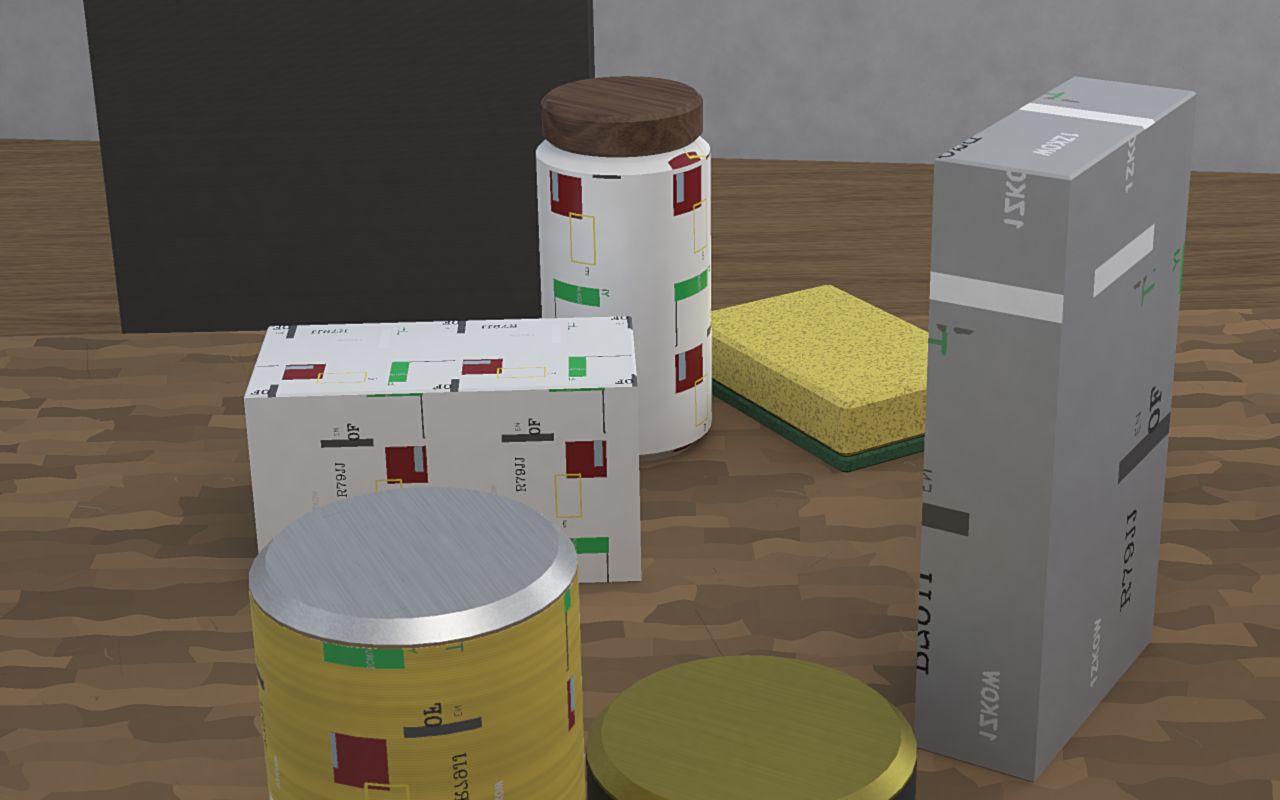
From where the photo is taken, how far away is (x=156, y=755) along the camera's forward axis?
62.1cm

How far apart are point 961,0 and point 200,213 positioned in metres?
2.13

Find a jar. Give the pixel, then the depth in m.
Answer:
(634, 237), 0.761 m

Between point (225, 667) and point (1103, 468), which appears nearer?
point (1103, 468)

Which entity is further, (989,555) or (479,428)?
(479,428)

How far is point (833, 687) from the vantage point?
1.905 ft

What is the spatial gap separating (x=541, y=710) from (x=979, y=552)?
0.15 m

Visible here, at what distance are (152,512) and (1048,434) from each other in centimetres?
34.8

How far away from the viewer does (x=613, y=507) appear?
2.304 ft

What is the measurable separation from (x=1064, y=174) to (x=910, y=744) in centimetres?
14.9

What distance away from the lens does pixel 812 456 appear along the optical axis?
80.3 cm

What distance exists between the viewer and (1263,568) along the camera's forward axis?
0.71 m

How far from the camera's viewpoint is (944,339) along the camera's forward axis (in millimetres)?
567

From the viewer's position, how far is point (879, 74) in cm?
396.8

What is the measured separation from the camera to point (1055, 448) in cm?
56.1

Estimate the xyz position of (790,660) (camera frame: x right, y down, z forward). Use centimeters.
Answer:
(4.1, 7.1, 59.4)

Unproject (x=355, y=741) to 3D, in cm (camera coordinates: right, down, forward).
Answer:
(-6.1, 7.4, 47.2)

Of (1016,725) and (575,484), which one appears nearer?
(1016,725)
